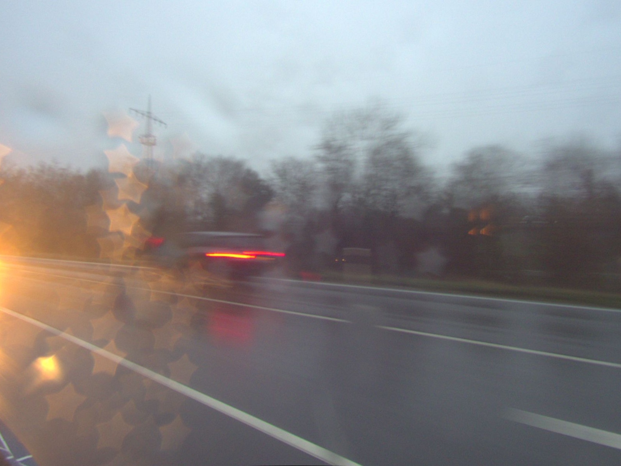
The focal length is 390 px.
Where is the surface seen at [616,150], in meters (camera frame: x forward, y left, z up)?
(18.19, -14.05, 3.70)

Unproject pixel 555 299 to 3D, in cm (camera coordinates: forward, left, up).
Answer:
(810, -504, -132)

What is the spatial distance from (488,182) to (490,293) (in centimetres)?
1163

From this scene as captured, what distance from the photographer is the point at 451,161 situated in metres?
26.8

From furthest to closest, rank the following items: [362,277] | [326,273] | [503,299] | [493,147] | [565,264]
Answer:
[493,147] → [565,264] → [326,273] → [362,277] → [503,299]

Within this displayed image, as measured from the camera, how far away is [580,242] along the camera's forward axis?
14221 millimetres

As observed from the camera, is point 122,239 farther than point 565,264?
Yes

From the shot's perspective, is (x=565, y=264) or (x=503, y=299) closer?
(x=503, y=299)

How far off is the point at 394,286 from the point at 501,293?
2505 mm

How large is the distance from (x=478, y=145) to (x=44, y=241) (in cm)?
4499

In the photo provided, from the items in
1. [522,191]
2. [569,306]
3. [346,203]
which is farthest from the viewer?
[346,203]

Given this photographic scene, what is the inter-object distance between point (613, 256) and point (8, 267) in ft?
88.3

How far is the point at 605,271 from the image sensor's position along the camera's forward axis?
1234 cm

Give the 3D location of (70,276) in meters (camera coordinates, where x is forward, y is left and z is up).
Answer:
(14.05, 8.87, -1.55)

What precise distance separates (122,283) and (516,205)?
1691 centimetres

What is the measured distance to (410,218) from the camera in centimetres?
2034

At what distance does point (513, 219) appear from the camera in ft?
60.6

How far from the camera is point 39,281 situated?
39.9 feet

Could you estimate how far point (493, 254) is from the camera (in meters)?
15.7

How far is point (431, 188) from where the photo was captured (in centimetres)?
2122

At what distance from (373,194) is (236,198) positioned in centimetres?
1111

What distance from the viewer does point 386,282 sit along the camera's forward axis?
36.7ft

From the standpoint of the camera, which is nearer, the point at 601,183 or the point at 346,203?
the point at 601,183
